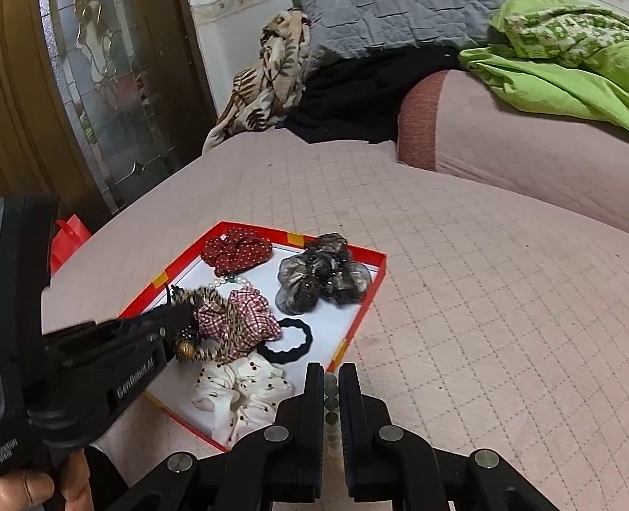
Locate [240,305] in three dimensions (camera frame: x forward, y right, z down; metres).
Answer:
(0.297, -0.073, 0.048)

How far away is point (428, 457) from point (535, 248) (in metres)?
0.425

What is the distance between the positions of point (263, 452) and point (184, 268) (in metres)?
0.391

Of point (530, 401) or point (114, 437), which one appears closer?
point (530, 401)

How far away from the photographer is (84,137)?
2.566 ft

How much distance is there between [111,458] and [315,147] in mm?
699

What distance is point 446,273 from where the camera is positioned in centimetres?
35.5

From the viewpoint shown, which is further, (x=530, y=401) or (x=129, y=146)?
(x=129, y=146)

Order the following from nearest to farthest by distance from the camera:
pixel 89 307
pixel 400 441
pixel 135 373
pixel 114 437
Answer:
1. pixel 400 441
2. pixel 135 373
3. pixel 114 437
4. pixel 89 307

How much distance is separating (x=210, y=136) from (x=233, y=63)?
1.535 feet

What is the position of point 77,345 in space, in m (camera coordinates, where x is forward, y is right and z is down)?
(0.149, -0.153, 0.052)

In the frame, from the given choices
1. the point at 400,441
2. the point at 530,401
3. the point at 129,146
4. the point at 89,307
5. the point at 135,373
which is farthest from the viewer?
the point at 129,146

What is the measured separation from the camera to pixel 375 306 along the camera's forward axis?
0.330 metres

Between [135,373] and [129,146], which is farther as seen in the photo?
[129,146]

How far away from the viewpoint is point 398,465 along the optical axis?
0.061 metres

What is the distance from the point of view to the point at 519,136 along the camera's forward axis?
46.8 cm

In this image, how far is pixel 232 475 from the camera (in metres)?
0.056

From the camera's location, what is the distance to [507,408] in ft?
0.702

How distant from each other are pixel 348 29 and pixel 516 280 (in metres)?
0.700

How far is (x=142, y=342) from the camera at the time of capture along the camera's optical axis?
0.140 m

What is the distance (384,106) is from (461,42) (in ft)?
0.859

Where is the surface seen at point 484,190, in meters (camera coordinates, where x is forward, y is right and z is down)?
(0.512, 0.316, -0.130)

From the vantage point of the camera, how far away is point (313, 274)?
30.6cm
